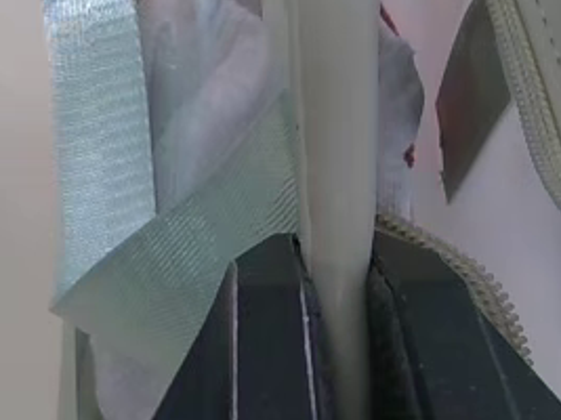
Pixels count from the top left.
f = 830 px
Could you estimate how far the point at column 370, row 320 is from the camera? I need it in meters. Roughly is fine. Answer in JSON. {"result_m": 0.08}
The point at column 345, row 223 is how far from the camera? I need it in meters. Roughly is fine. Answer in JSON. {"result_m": 0.08}
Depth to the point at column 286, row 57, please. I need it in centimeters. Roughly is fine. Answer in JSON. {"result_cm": 9}
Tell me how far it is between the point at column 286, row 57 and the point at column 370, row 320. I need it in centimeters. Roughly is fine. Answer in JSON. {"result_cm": 3}
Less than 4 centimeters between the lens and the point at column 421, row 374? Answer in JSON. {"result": false}
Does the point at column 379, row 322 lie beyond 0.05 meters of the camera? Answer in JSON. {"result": true}
